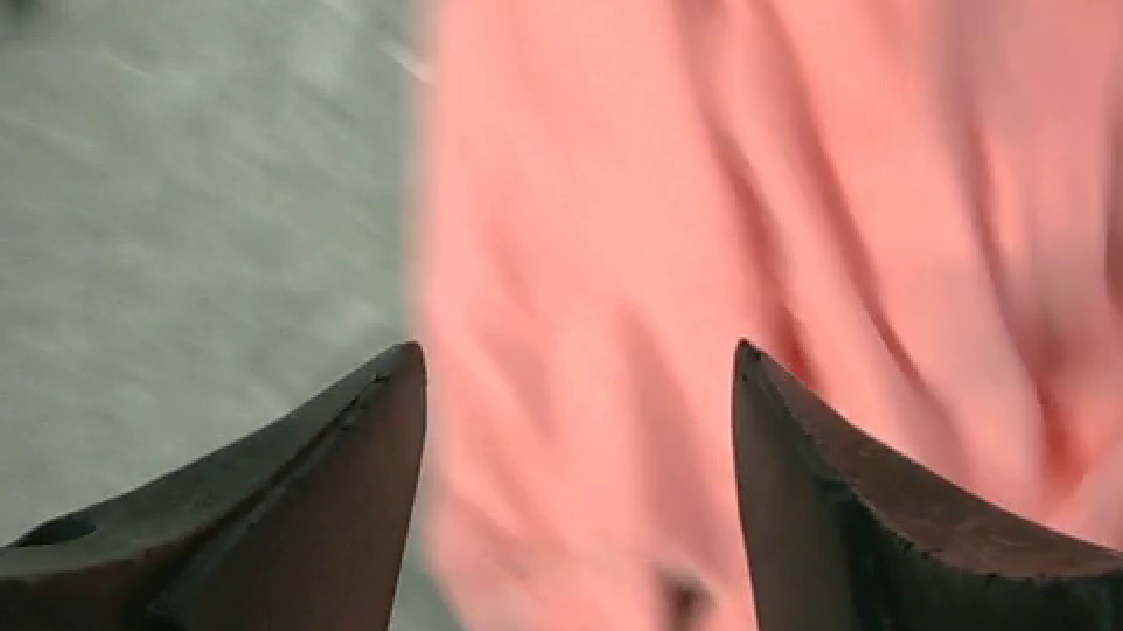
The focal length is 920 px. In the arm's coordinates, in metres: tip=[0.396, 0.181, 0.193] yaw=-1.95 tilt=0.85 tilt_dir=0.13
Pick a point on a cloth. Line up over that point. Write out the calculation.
Cloth: pixel (829, 66)
Spot straight below the gripper: (817, 255)
Gap right in the picture ≈ 0.000 m
Gap up in the picture ≈ 0.053 m
Picture right, in the arm's axes = (cos(yaw), sin(yaw)) = (cos(-1.95), sin(-1.95)) = (-0.370, -0.929)
Picture up, in the arm's axes = (-sin(yaw), cos(yaw)) = (0.929, -0.370)
Move = gap right × picture right + gap up × picture up = 0.000 × (-0.370, -0.929) + 0.053 × (0.929, -0.370) = (0.049, -0.020) m
Goal = tip + move = (0.396, 0.181) + (0.049, -0.020) = (0.445, 0.161) m
Length of the move = √(0.049² + (-0.020)²) = 0.053 m
Lined up before the move (within 0.02 m)? 0.053 ≥ 0.02, so no
